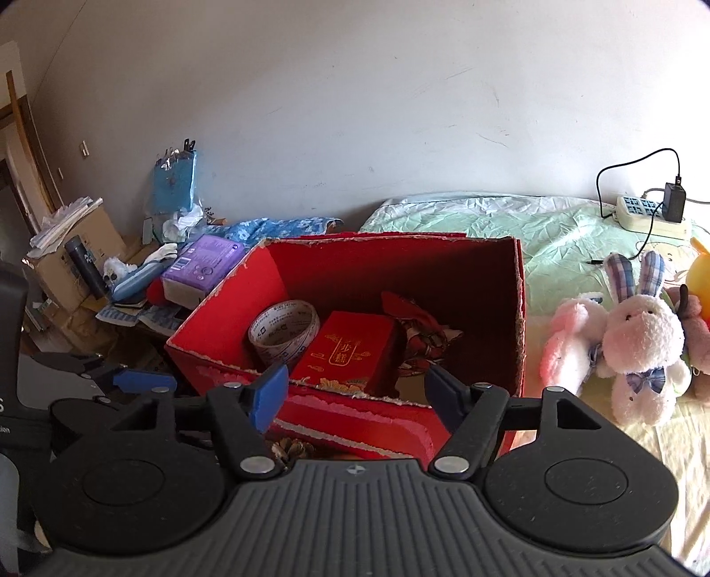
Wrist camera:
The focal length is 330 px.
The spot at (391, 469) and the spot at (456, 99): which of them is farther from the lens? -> spot at (456, 99)
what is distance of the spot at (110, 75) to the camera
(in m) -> 0.782
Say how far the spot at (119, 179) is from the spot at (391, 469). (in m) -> 1.561
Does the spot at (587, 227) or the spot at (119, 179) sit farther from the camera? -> spot at (119, 179)
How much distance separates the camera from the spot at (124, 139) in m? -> 0.951
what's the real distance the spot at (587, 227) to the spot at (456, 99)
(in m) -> 0.344
